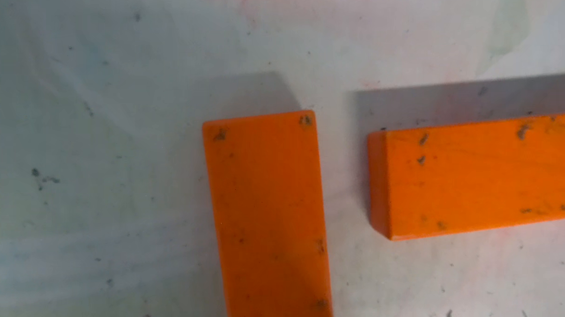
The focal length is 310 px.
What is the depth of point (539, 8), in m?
0.094
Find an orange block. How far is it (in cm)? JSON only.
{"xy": [491, 174], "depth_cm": 8.6}
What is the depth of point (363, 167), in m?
0.095
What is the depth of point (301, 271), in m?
0.080
